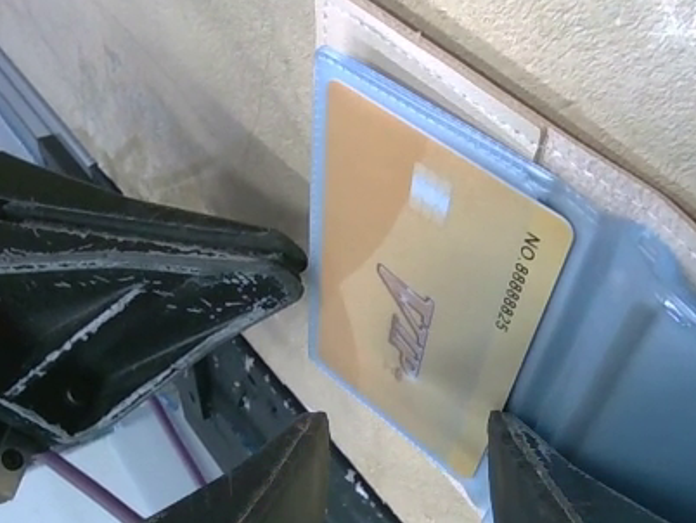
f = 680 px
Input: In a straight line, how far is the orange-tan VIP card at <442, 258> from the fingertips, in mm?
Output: 41 mm
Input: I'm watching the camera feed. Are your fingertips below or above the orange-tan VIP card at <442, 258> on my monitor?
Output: below
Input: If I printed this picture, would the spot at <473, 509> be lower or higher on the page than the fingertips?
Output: lower
